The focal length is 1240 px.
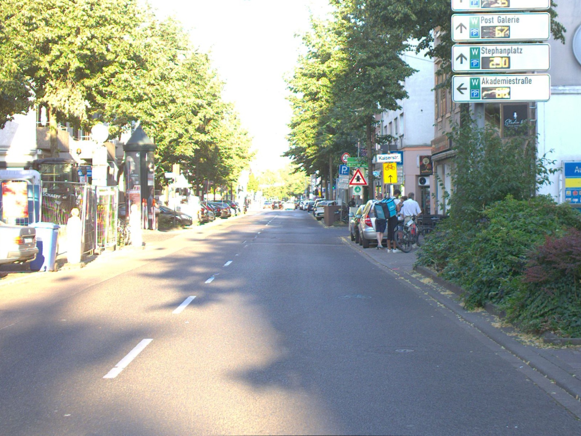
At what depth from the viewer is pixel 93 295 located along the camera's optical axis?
19.8 meters

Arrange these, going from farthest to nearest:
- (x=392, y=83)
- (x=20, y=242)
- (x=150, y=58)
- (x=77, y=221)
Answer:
(x=392, y=83)
(x=150, y=58)
(x=77, y=221)
(x=20, y=242)

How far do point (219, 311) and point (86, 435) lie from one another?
870 cm

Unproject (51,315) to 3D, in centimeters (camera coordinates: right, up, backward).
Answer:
(-317, -128, -1654)

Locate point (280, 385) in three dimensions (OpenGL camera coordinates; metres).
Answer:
(-0.08, -1.36, -10.15)

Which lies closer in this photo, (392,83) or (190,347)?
(190,347)

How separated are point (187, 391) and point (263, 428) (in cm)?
160

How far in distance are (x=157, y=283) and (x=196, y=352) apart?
33.2 ft

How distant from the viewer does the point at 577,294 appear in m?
13.5

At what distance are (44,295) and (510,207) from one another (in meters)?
7.62

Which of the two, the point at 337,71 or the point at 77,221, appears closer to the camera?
the point at 77,221

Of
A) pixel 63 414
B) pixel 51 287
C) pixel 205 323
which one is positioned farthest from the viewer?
pixel 51 287

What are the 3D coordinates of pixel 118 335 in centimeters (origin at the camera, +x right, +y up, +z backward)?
(-192, -130, -1387)

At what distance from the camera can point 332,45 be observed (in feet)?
161

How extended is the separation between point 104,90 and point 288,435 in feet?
114

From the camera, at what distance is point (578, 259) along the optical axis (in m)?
13.4

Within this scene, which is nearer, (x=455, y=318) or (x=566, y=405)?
(x=566, y=405)

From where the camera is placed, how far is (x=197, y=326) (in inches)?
579

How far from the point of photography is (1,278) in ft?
80.3

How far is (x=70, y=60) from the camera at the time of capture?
39.4 meters

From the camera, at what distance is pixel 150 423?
843cm

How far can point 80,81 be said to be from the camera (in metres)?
40.5

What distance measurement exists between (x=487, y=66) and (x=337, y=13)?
30163 millimetres
